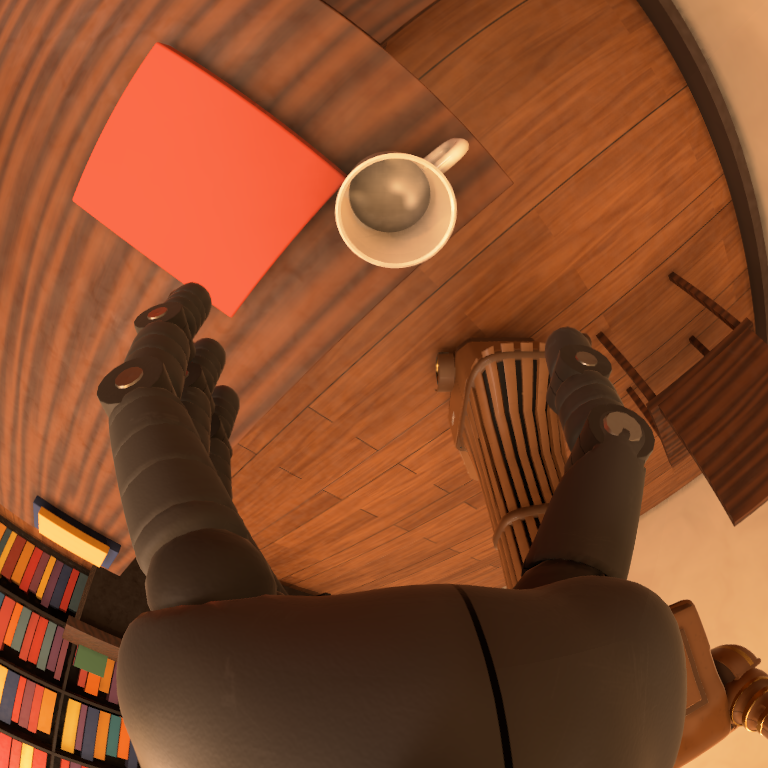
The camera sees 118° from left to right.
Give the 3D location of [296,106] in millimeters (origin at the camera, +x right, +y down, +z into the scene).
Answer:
(-80, -254, 269)

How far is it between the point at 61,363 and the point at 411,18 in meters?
0.771

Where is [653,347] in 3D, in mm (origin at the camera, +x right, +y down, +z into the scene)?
(1194, -162, 1349)

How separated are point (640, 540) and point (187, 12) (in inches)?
131.72

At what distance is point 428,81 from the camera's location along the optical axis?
0.776 m

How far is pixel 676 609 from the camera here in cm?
45.4

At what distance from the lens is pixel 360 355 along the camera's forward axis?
132.8 centimetres

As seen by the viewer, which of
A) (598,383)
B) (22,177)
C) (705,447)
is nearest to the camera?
(598,383)

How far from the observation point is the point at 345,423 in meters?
1.531

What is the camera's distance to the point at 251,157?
27.4cm

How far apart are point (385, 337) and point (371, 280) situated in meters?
0.902

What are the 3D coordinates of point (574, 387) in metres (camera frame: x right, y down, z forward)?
(0.059, 0.001, 0.104)

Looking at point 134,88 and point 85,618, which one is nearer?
point 134,88

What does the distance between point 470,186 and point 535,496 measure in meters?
0.811

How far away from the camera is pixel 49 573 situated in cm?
243.6

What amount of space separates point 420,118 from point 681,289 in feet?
4.930

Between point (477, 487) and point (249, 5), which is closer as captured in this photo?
point (249, 5)

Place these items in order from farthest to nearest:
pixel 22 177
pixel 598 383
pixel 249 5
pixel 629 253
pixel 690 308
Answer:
pixel 690 308 > pixel 629 253 > pixel 22 177 > pixel 249 5 > pixel 598 383

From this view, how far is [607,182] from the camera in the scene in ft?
3.077

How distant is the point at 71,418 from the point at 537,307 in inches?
53.52

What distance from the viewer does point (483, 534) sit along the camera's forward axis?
7.213 ft

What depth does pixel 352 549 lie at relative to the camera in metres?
2.233

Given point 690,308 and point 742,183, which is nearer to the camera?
point 742,183
